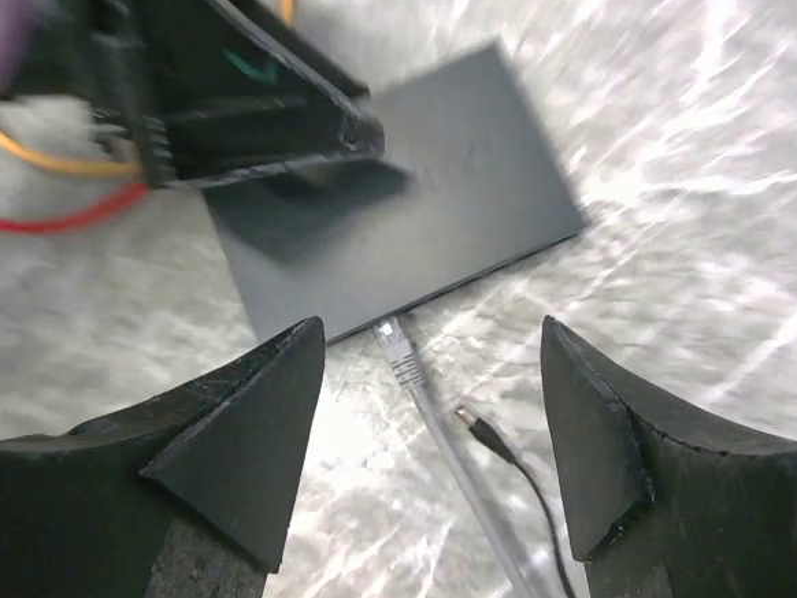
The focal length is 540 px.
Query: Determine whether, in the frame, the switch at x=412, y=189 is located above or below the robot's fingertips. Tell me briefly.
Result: In the frame, the switch at x=412, y=189 is above the robot's fingertips.
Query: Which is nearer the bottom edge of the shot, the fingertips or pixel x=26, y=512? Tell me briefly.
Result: Pixel x=26, y=512 is nearer the bottom of the shot than the fingertips.
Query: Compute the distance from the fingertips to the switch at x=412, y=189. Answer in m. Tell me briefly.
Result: 0.11 m in a straight line.
